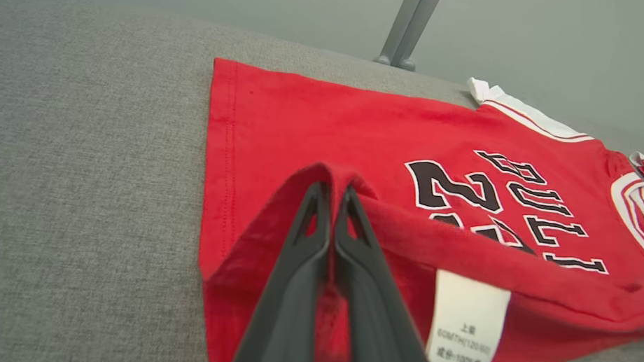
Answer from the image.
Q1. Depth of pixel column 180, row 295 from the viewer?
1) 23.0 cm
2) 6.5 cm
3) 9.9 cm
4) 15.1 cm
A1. 4

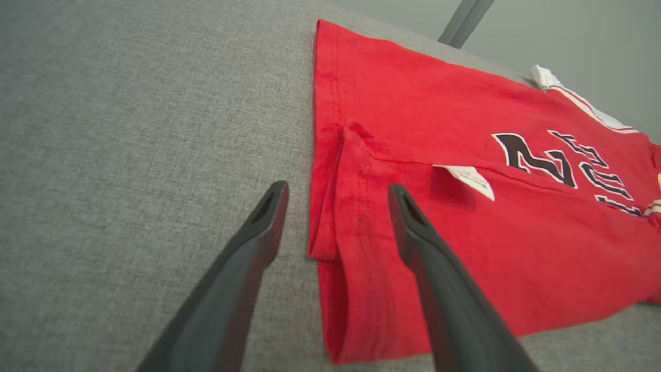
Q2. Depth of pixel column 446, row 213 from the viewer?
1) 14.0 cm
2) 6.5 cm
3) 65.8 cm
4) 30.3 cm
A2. 1

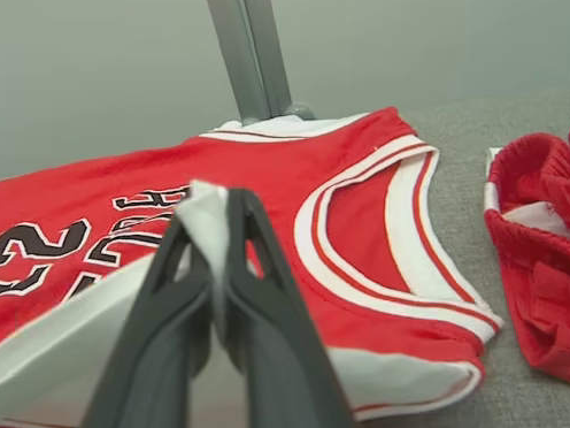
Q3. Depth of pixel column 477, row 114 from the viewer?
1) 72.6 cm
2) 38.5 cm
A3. 2

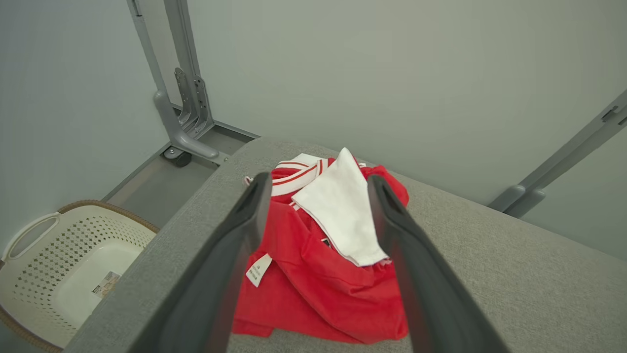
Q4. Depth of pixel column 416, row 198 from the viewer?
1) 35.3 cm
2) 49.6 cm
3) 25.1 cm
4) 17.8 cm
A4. 1

